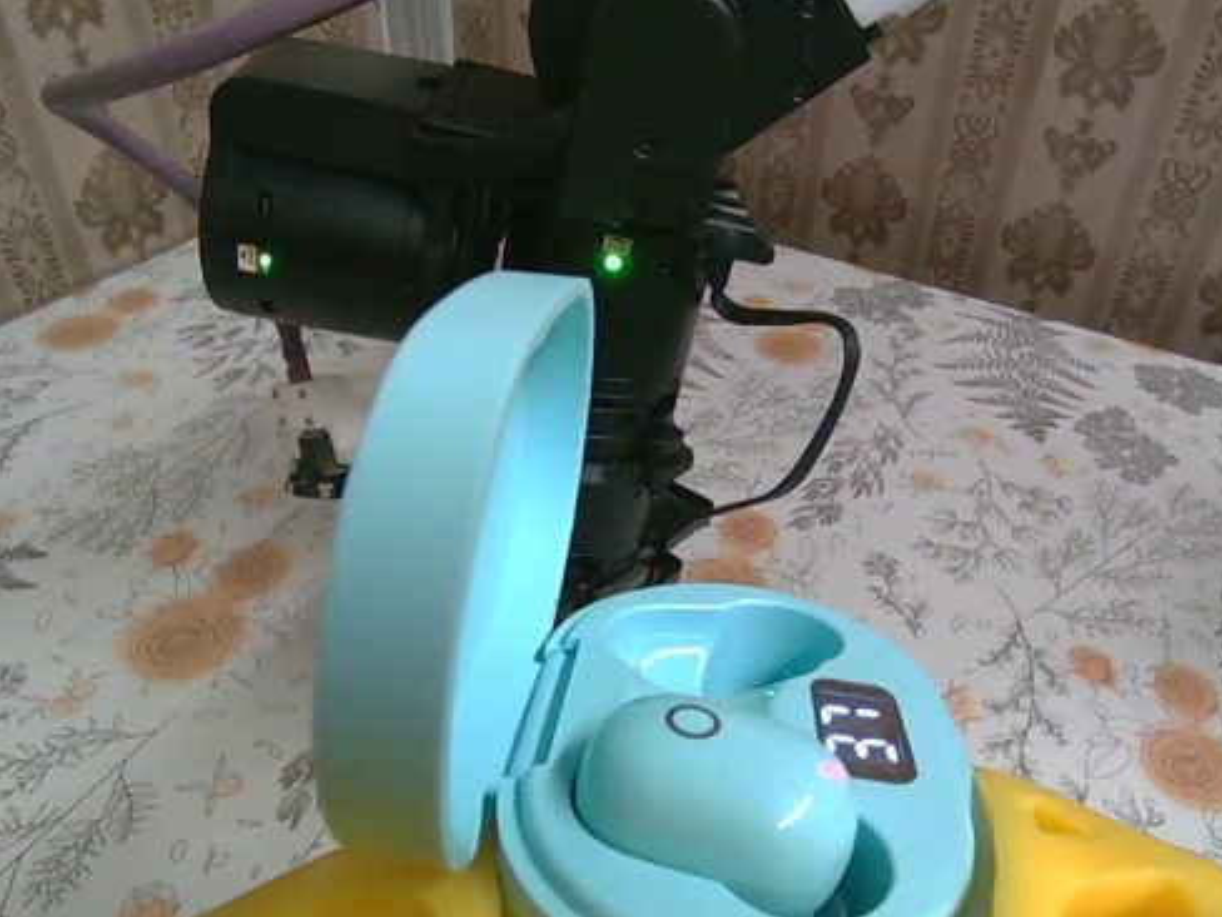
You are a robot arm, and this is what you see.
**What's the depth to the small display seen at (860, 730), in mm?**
It's 87 mm away.

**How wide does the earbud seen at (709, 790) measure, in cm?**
I'd put it at 1.2 cm.

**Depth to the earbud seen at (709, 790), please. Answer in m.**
I'd estimate 0.068 m.

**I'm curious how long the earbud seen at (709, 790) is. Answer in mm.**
Probably 20 mm.

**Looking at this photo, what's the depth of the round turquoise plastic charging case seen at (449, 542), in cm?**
Around 5.3 cm.

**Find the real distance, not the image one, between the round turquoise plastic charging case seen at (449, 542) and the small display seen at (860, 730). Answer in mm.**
Approximately 48 mm.

